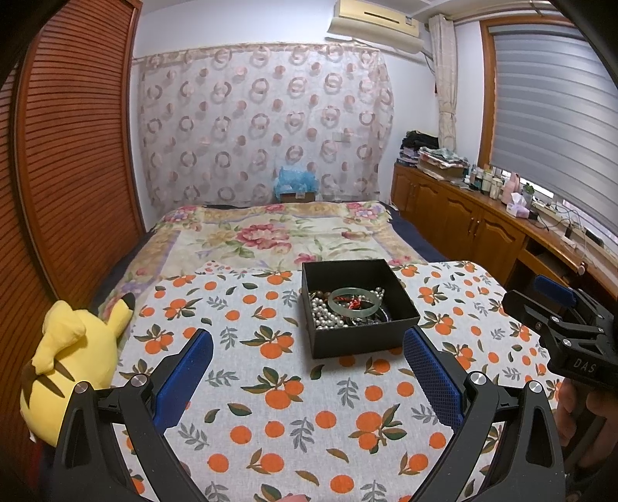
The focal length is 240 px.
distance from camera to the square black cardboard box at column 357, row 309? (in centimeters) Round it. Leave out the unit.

31

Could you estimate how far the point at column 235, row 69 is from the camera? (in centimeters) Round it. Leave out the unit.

141

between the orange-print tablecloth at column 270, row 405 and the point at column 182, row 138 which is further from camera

point at column 182, row 138

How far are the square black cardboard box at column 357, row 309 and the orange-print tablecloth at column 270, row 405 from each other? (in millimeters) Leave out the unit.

164

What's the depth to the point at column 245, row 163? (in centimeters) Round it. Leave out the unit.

188

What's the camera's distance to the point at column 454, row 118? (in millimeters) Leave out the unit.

1559

